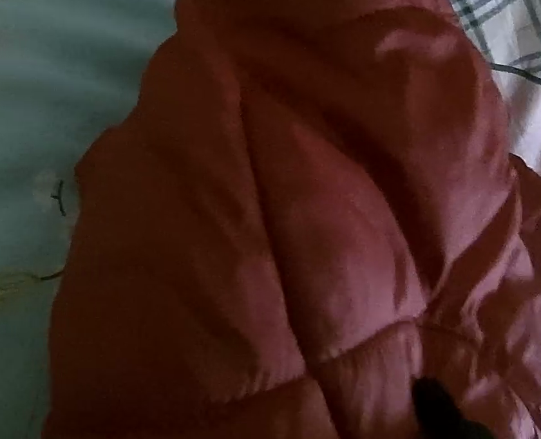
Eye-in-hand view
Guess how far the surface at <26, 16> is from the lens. 14.6 cm
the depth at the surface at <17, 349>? 11.2 cm
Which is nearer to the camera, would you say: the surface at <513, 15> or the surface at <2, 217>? The surface at <2, 217>
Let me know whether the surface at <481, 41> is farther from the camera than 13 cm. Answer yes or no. Yes
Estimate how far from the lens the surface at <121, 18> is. 17.6 cm
